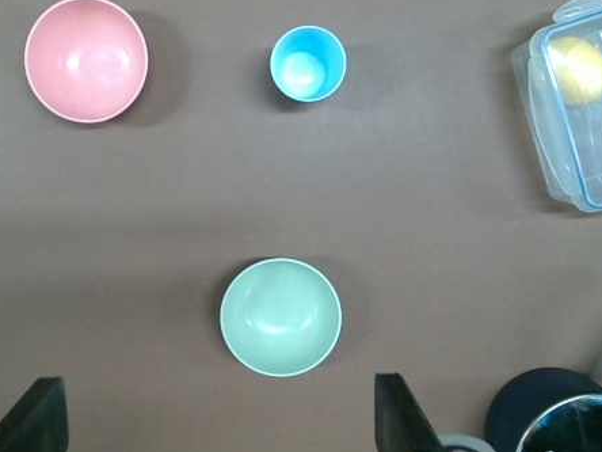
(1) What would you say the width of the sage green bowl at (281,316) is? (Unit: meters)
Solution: 0.138
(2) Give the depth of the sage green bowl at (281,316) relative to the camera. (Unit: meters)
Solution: 0.627
